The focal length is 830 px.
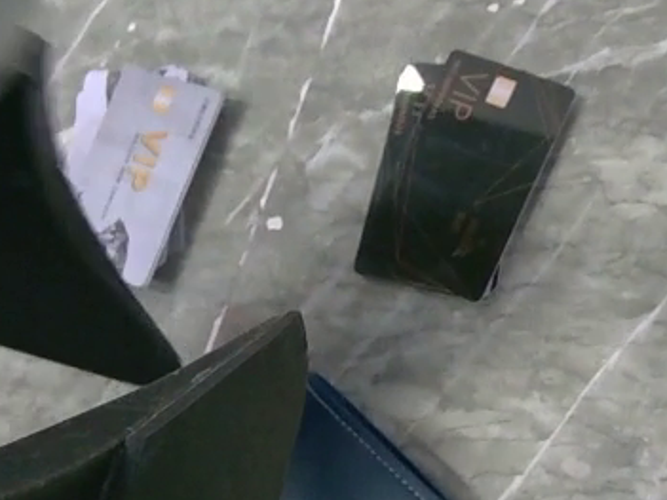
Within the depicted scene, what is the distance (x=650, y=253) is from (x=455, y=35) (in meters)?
0.12

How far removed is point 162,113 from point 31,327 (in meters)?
0.12

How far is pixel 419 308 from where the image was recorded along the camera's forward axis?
306mm

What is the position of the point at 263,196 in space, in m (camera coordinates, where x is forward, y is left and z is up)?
(0.349, 0.026, 0.022)

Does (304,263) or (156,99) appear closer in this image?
(304,263)

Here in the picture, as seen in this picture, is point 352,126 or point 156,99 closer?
point 352,126

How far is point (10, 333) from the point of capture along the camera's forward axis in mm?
286

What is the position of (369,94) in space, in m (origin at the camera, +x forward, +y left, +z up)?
(0.336, -0.015, 0.063)

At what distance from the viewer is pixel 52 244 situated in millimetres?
262

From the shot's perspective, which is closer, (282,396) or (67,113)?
(282,396)

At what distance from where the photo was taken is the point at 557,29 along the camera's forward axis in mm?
302

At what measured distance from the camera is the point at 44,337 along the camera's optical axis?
0.29m

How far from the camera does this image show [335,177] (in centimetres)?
33.4

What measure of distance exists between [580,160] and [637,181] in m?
0.02

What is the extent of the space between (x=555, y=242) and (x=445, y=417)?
0.07m

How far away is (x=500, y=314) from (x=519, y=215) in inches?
1.42

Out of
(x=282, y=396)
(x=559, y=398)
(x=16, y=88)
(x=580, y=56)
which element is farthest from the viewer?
(x=580, y=56)

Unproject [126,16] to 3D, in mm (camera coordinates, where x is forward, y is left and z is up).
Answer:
(406, 92, 108)

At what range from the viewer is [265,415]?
0.435 feet

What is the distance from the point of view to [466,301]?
297mm

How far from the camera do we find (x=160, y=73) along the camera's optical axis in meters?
0.38

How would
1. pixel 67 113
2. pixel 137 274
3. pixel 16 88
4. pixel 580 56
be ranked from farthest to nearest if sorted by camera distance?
pixel 67 113 → pixel 137 274 → pixel 580 56 → pixel 16 88

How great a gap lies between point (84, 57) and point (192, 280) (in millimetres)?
129
